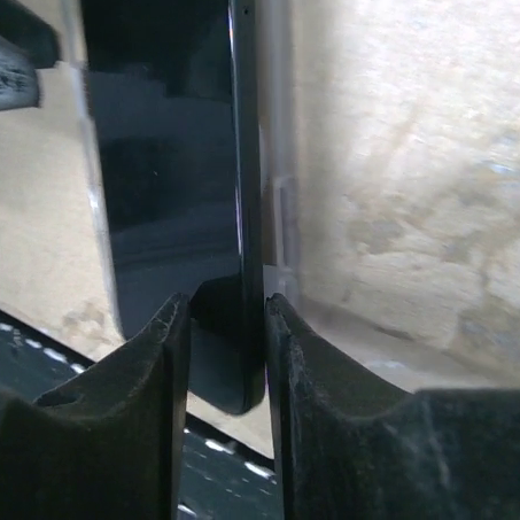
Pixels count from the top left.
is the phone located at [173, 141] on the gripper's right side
No
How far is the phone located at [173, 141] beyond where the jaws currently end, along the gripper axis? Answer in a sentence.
Along where the gripper points, the separation between its tips and the phone located at [173, 141] is 3.3 cm.
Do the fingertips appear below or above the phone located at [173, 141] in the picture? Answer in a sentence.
The fingertips appear below the phone located at [173, 141] in the picture.
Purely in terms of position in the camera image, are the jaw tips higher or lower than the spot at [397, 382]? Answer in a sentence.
In the camera image, the jaw tips appear higher than the spot at [397, 382].
